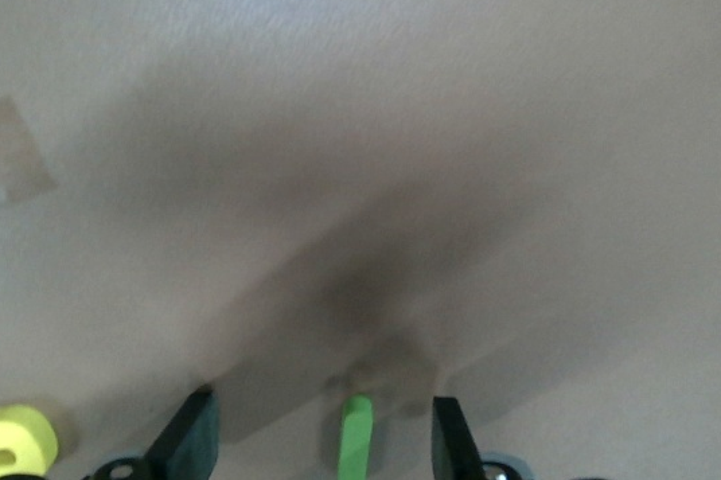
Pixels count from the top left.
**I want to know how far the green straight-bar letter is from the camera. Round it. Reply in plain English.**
I'd estimate 6 inches.

